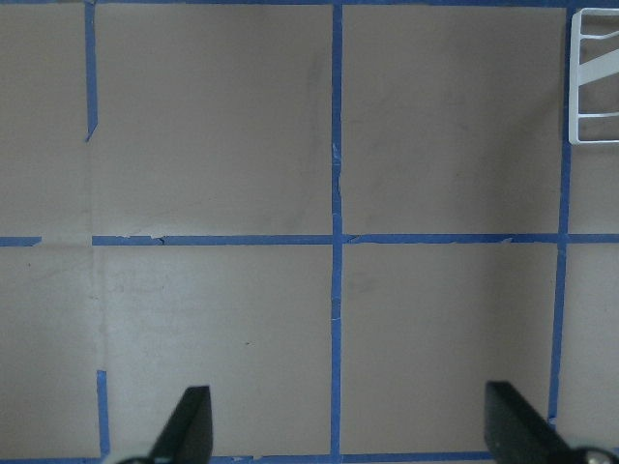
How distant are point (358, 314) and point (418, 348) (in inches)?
2.92

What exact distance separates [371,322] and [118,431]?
0.29 meters

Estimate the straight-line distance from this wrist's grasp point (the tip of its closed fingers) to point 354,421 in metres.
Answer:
0.36

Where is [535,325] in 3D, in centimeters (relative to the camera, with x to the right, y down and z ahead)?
(23.9, 10.0, 47.9)

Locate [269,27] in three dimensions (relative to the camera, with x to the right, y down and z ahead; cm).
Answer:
(-4.2, -20.2, 44.4)

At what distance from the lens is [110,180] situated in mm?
453

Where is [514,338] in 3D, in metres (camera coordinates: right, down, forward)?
(0.216, 0.114, 0.480)

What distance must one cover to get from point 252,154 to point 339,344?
218 millimetres

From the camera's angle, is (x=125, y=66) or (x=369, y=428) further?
(x=369, y=428)

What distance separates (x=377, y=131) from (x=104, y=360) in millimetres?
369

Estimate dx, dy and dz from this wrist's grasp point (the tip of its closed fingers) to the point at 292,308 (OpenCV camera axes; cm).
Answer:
(-3.2, 2.3, 31.1)

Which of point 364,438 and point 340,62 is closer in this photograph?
point 340,62

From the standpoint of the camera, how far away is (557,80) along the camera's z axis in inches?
17.97

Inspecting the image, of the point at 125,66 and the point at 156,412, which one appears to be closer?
the point at 125,66

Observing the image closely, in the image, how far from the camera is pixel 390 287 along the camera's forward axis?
47.1 cm

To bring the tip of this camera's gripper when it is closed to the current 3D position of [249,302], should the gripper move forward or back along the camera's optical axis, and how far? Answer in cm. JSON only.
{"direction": "forward", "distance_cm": 30.9}

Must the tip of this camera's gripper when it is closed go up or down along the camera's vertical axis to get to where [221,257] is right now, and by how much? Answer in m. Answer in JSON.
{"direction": "up", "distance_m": 0.031}

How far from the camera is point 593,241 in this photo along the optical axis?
0.47 m

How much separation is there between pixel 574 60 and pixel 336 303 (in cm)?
34.3

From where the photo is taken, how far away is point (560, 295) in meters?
0.48

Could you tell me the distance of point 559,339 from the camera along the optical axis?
1.580 ft

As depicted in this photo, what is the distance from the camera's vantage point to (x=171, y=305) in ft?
1.53

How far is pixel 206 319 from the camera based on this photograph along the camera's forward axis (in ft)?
1.54

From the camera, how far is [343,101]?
17.83 inches

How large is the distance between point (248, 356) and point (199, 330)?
58 millimetres
